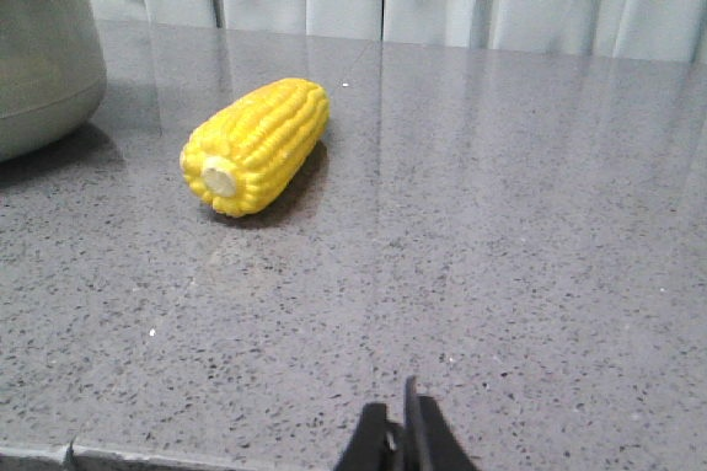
The approach-axis offset between the TCP and the corn located at (241, 156) is 0.195 metres.
The left-right offset of the corn located at (241, 156) with respect to the end effector is 0.075 metres left.
To be aimed dead at the corn located at (241, 156), I should move in my camera view up.
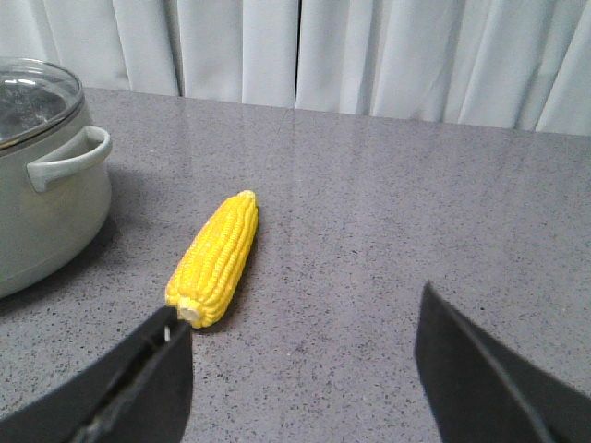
The approach-axis offset between the TCP and the corn located at (204, 281) is 0.210 metres.
The left-right offset of the pot located at (54, 179) with respect to the end effector is 0.183 metres left.
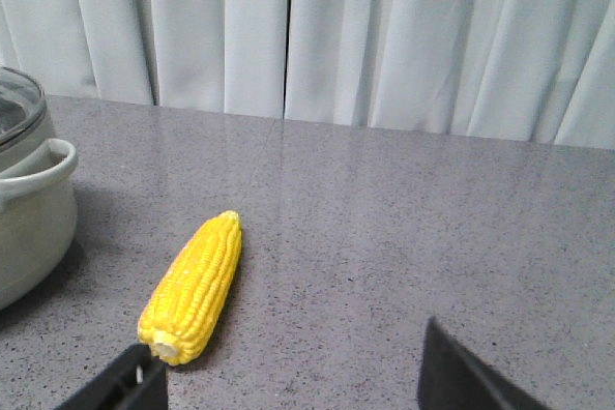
The approach-axis offset between the TCP and the corn located at (181, 313) is 0.210 metres.
The left-right offset of the corn located at (181, 313) with respect to the end effector is 0.072 metres left.
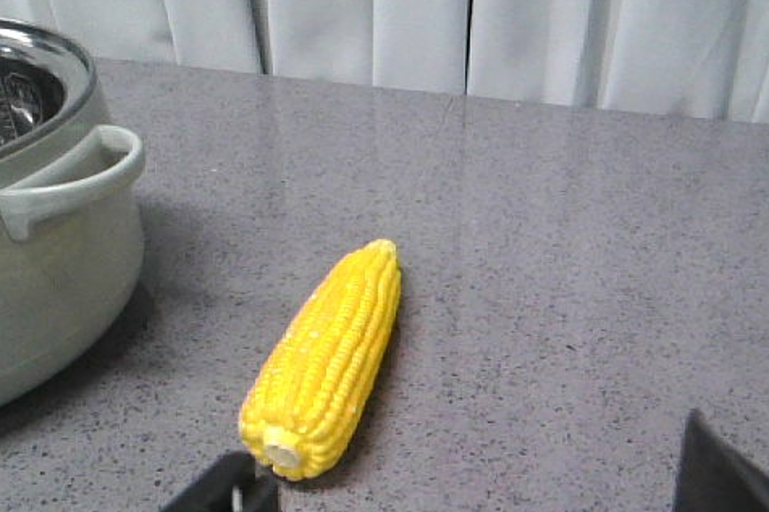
The approach-axis offset between the TCP and the pot located at (44, 230) is 0.242 metres.
The left-right offset of the pot located at (44, 230) with respect to the end effector is 0.187 metres left.
